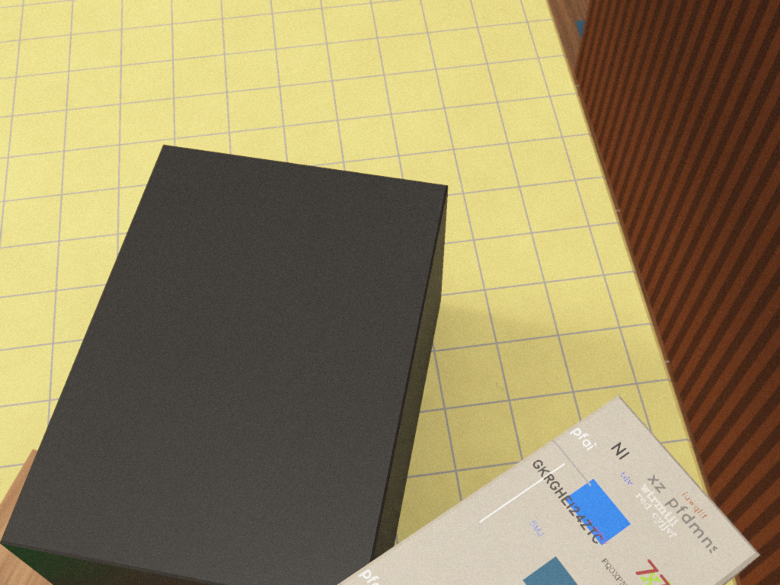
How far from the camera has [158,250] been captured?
0.335m

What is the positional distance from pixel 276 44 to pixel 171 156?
17.6 centimetres

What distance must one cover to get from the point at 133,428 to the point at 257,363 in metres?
0.044

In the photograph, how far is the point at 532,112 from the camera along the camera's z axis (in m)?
0.483

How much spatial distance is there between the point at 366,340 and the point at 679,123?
962 millimetres

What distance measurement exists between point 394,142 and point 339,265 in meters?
0.159

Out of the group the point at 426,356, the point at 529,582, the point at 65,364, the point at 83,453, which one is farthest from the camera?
the point at 65,364

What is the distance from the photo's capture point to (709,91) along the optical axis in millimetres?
1073

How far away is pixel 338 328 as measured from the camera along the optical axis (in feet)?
1.043

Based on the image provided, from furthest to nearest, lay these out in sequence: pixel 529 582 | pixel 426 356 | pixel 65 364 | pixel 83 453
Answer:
pixel 65 364
pixel 426 356
pixel 83 453
pixel 529 582

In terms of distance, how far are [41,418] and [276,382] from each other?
145 millimetres

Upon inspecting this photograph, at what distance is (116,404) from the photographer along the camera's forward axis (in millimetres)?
305

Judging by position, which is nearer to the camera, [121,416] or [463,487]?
[121,416]

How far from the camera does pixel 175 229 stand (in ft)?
1.116

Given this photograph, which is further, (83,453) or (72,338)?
(72,338)

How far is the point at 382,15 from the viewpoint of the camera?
52.2cm

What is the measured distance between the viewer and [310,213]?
1.126 ft

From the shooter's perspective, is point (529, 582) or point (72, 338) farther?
point (72, 338)

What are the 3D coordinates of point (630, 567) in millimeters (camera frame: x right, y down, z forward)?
(45, 52, 176)

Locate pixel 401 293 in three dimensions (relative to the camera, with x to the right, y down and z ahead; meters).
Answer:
(0.004, 0.000, 0.325)

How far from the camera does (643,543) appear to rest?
0.178 metres

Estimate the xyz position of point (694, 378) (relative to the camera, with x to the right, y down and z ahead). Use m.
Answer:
(0.400, 0.113, 1.230)
